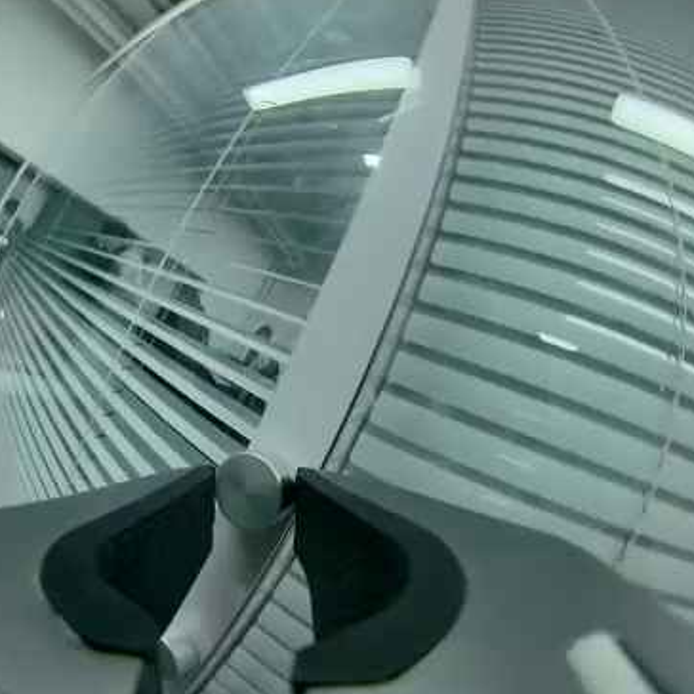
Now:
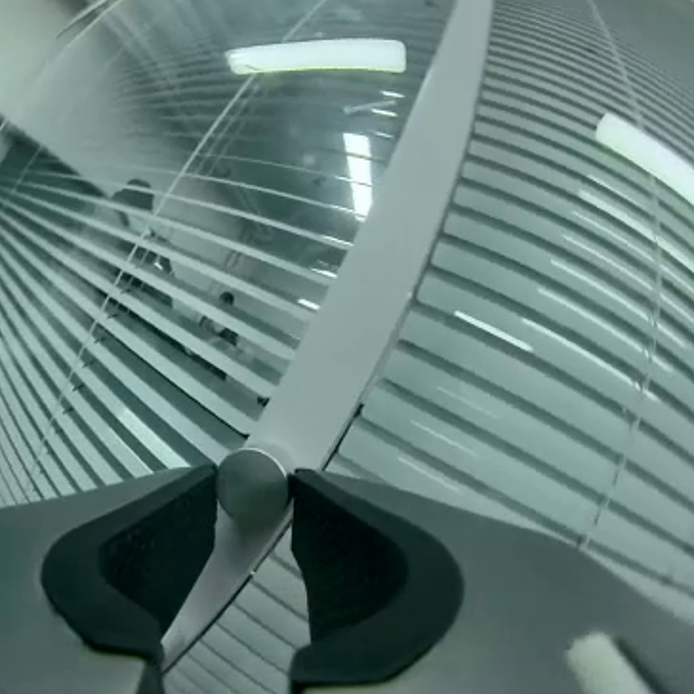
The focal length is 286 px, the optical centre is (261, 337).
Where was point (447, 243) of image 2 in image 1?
[445, 240]
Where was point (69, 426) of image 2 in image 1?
[103, 454]
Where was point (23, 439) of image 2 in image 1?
[61, 460]
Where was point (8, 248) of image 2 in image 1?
[47, 290]
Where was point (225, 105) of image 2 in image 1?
[233, 137]
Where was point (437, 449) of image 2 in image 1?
[449, 442]
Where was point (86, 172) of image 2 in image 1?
[117, 214]
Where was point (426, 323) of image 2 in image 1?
[430, 322]
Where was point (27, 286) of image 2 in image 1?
[65, 325]
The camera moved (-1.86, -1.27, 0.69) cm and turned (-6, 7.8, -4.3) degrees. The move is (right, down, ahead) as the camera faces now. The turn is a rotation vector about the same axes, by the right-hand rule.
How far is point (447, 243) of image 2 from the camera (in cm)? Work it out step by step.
In image 1: (445, 240)
Lens distortion: too large to triangulate
Estimated depth ≈ 13.7 cm
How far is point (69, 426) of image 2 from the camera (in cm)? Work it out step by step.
In image 1: (103, 454)
Lens distortion: too large to triangulate
Estimated depth ≈ 20.6 cm
